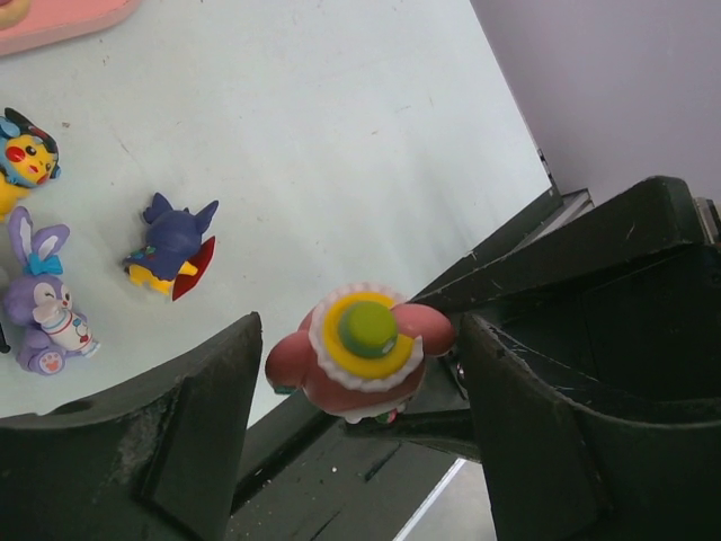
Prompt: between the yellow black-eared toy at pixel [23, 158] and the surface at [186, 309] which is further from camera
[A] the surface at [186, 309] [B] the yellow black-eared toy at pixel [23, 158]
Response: [A] the surface at [186, 309]

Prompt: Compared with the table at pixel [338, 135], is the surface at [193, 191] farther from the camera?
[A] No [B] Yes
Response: [A] No

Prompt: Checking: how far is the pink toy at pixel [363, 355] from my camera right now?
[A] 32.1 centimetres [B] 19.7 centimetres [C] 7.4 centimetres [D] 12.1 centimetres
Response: [D] 12.1 centimetres

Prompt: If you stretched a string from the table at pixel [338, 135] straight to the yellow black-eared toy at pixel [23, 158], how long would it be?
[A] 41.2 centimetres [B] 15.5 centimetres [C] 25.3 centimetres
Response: [C] 25.3 centimetres

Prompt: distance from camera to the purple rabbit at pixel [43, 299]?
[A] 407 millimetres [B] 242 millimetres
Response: [B] 242 millimetres

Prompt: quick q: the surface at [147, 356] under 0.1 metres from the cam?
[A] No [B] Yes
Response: [A] No

